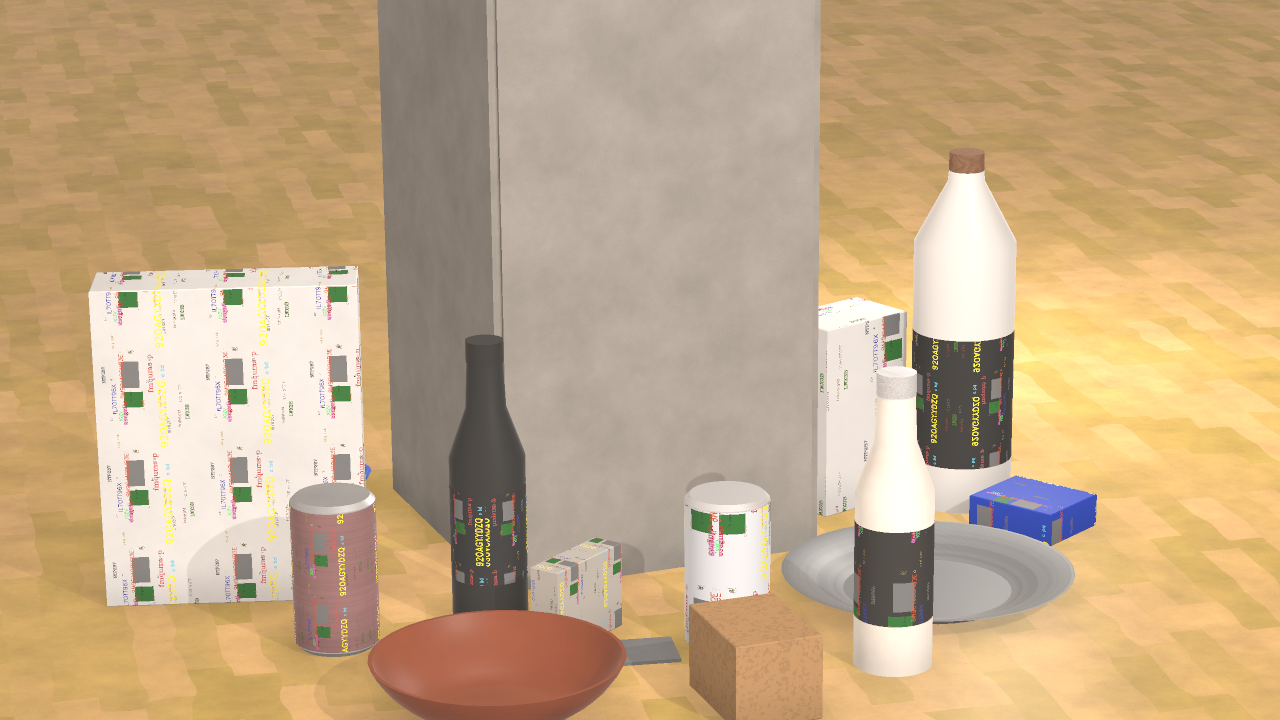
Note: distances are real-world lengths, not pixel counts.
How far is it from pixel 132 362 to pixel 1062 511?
78.5 centimetres

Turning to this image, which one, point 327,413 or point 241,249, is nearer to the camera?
point 327,413

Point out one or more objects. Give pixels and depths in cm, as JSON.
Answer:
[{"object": "plate", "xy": [963, 571], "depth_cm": 258.1}, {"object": "box", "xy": [1034, 509], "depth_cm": 265.3}]

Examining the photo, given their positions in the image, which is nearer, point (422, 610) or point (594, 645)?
point (594, 645)

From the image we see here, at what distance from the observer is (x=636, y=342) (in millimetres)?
2539

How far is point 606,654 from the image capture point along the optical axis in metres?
2.336

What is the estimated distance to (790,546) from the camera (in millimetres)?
2643

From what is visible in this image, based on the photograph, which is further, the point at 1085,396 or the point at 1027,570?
the point at 1085,396

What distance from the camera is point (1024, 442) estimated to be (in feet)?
9.591

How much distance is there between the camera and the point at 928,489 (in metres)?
2.347

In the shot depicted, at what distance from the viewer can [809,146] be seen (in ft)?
8.373

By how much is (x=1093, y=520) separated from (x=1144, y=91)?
6.199 ft

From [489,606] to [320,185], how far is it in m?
1.581

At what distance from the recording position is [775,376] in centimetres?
259.5

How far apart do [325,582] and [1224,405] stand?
1.027m

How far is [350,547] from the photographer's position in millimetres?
2397

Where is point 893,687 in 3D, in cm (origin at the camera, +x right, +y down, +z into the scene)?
(18.9, 24.5, 235.4)

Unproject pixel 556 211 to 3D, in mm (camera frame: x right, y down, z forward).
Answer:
(-66, -117, 2483)
